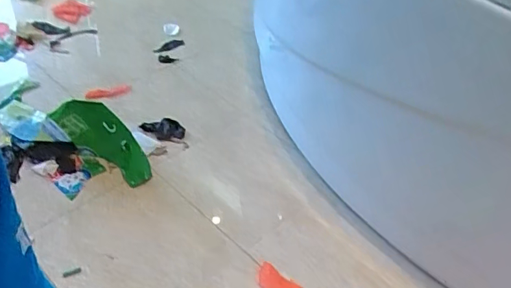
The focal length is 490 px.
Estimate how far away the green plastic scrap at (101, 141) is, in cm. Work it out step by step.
Endpoints: (66, 101), (146, 182)
Physical size ≈ 22.4 cm
Apparent size = sqrt((146 - 66)^2 + (182 - 101)^2) = 114 px
Distance = focal length * physical size / apparent size = 490 * 22.4 / 114 = 96.3 cm
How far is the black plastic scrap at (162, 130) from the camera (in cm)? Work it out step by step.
Endpoints: (140, 128), (185, 128)
Physical size ≈ 9.8 cm
Apparent size = 185 - 140 = 45 px
Distance = focal length * physical size / apparent size = 490 * 9.8 / 45 = 106.7 cm
